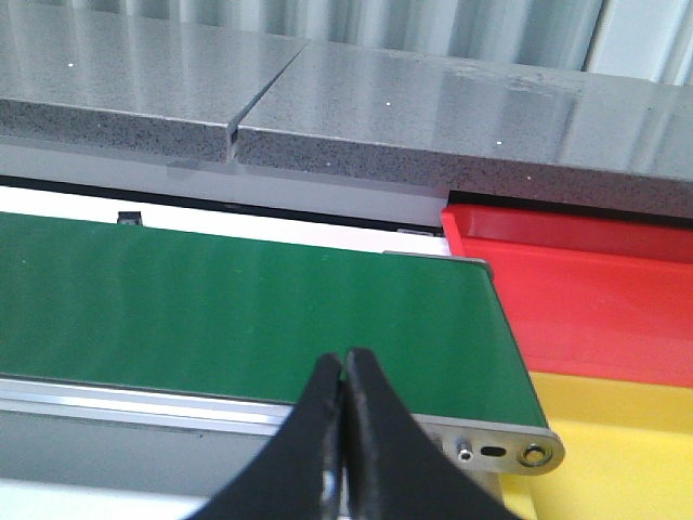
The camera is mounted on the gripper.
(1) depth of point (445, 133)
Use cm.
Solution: 56.1 cm
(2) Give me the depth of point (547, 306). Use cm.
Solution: 46.3 cm
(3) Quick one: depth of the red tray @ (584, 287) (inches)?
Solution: 19.5 in
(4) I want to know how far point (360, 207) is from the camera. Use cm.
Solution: 55.9 cm
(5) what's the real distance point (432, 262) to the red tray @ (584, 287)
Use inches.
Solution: 8.1 in
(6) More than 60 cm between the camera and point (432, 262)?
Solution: No
